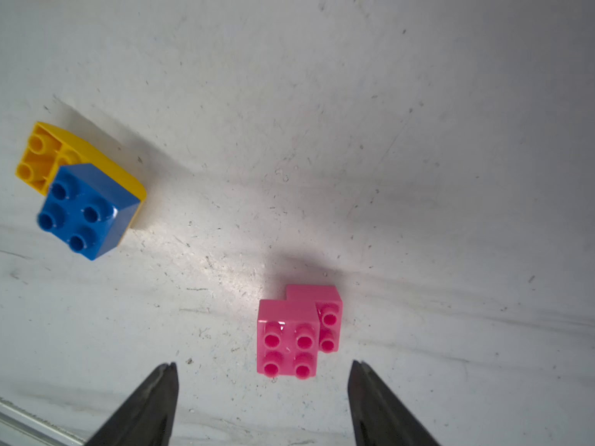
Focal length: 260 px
### How far would my fingertips travel in a straight line to get to the pink brick at column 287, row 318?
1.5 inches

### How far would my fingertips travel in a straight line to get to the small blue lego brick at column 89, row 209?
4.1 inches

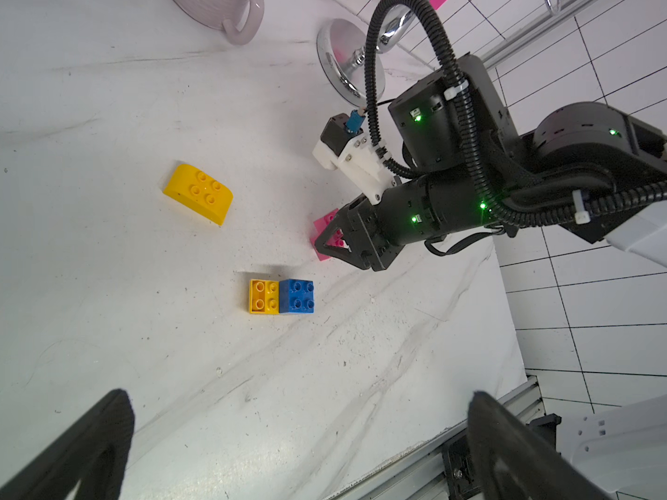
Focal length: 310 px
### How far would my fingertips travel in a straight line to get to the blue brick at column 298, row 290?
9.0 inches

### How far would my fingertips travel in a straight line to get to the yellow lego brick at column 192, row 188?
9.7 inches

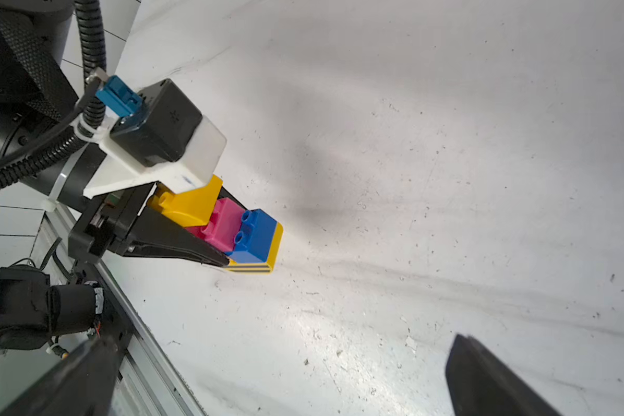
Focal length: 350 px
### How far would my fingertips travel in a straight line to get to the blue brick at column 251, row 242?
6.4 inches

